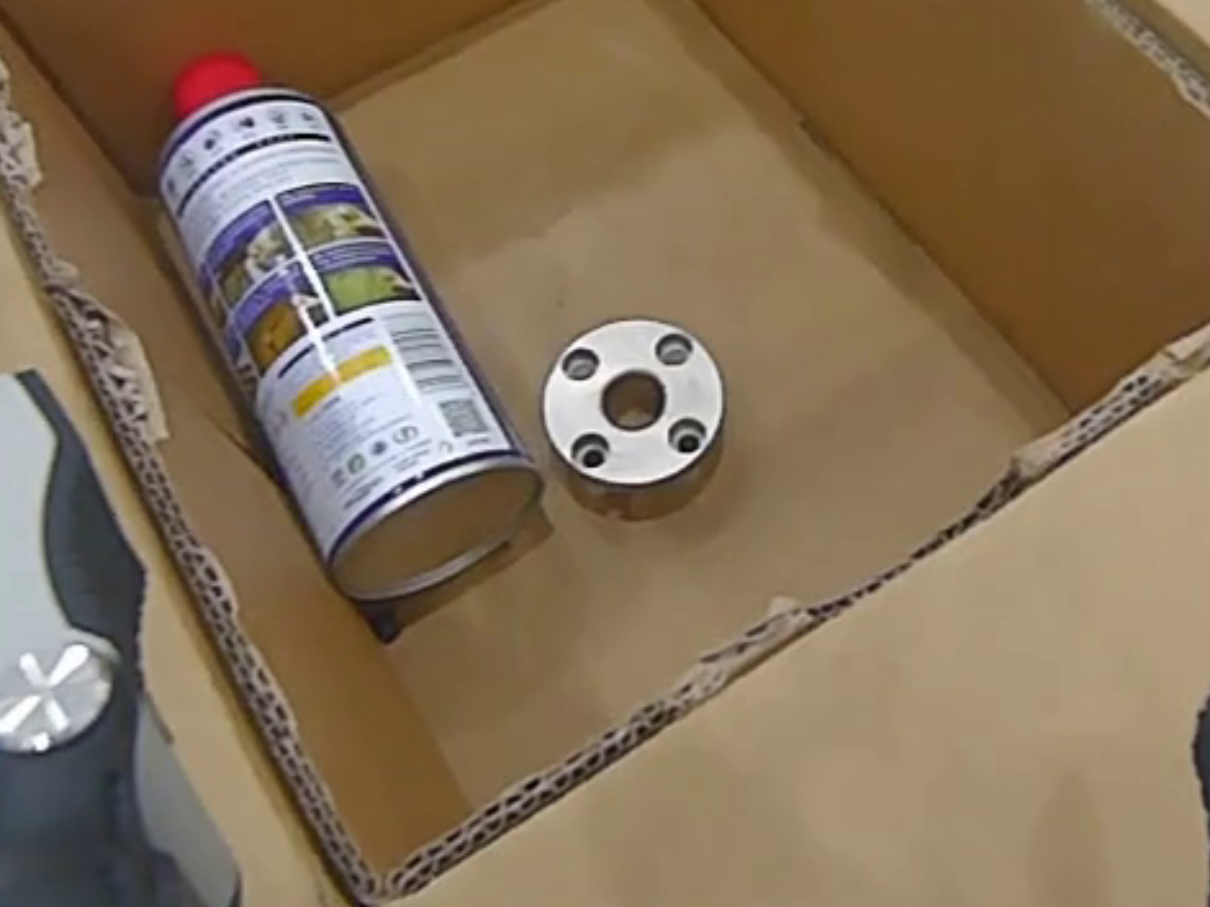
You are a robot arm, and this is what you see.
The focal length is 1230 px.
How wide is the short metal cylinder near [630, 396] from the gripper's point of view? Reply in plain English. The real-world width of the short metal cylinder near [630, 396] is close to 2.2 inches.
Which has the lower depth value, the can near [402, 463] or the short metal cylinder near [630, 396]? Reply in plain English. Looking at the can near [402, 463] and the short metal cylinder near [630, 396], what sits nearer the lens is the can.
